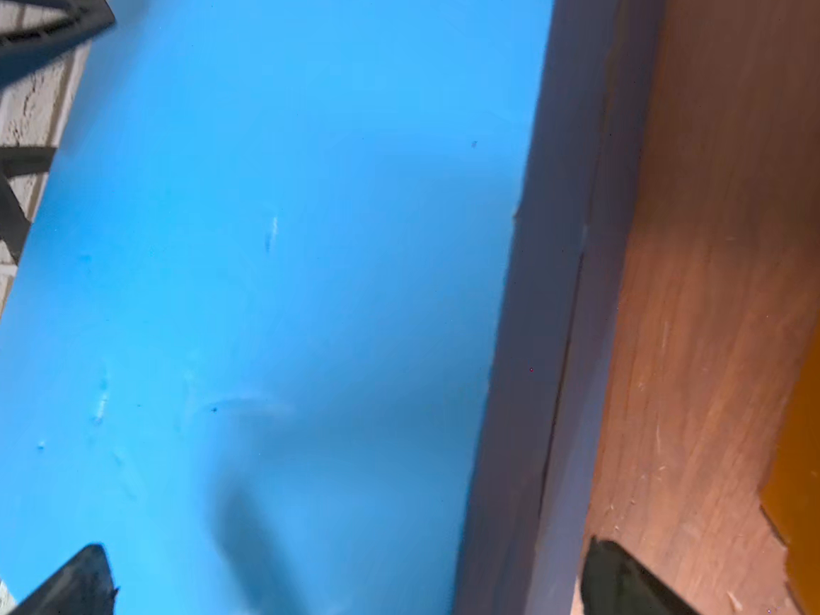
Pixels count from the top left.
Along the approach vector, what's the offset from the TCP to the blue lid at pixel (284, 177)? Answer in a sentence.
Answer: Only counting the approach direction, the blue lid at pixel (284, 177) is forward of the fingertip plane by 0.054m.
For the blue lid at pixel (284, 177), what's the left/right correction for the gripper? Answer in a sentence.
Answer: The left/right displacement of the blue lid at pixel (284, 177) relative to the tool tip is 0.019m to the left.
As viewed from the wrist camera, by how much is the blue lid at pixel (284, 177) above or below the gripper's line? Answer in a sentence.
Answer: For the arm to point straight at the blue lid at pixel (284, 177), its up/down shift in the gripper's own frame is 0.061m up.
